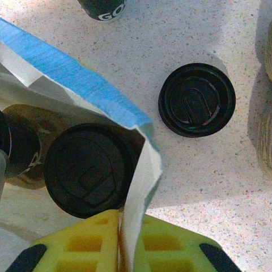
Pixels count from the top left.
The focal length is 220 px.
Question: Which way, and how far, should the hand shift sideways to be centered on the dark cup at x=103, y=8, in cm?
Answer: Left 2.2cm

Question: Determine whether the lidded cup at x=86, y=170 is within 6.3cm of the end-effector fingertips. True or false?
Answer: False

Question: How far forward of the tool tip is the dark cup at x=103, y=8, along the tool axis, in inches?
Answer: Roughly 10.3in

